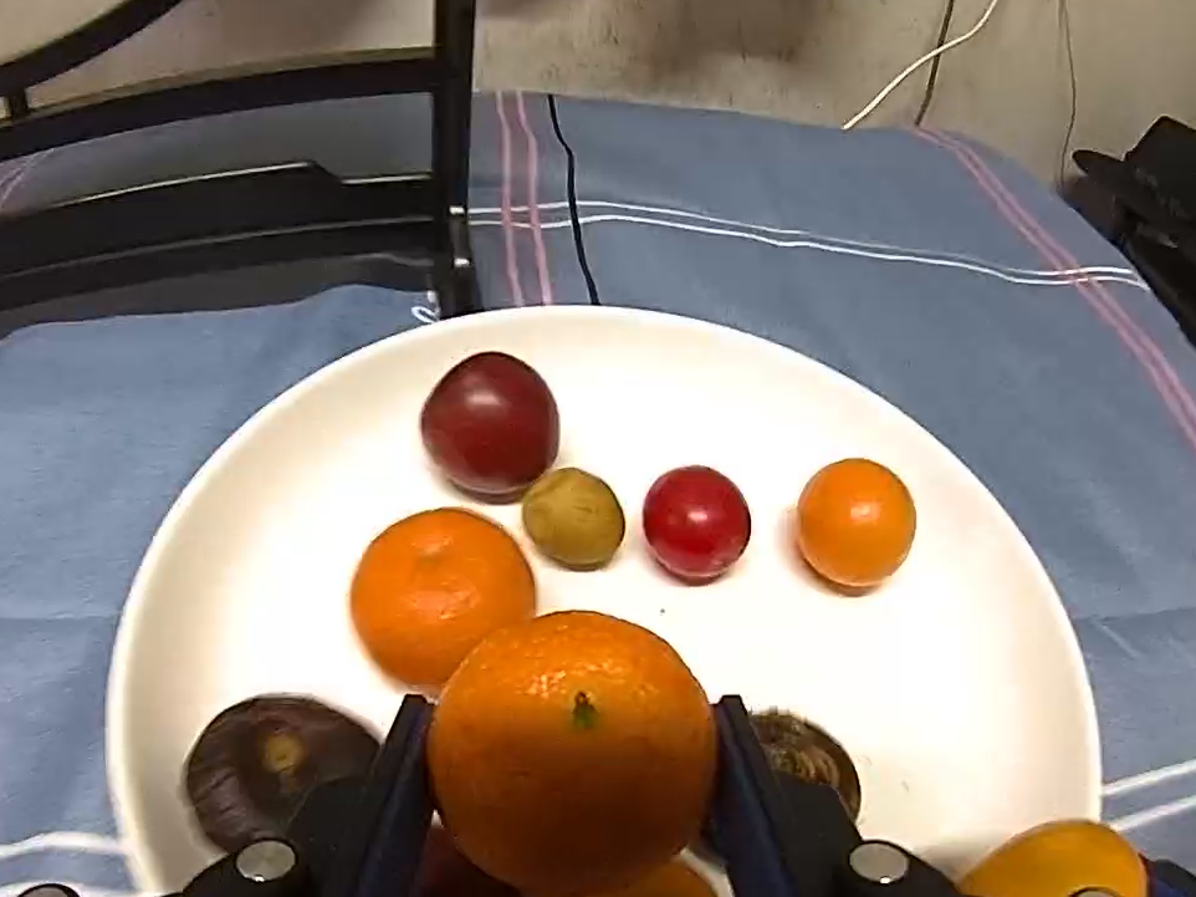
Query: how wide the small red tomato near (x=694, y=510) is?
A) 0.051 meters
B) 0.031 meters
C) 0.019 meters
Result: B) 0.031 meters
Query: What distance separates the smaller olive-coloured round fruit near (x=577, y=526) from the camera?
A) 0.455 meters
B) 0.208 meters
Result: B) 0.208 meters
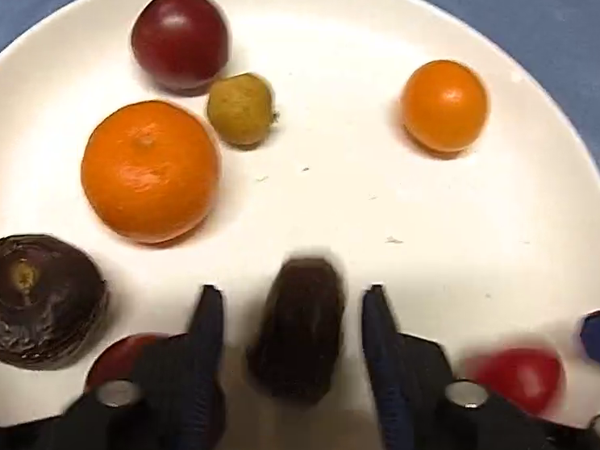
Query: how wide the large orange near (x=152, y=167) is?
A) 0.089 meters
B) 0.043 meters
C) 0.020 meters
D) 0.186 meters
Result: B) 0.043 meters
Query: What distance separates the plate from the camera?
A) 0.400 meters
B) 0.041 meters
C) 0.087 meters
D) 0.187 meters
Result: D) 0.187 meters
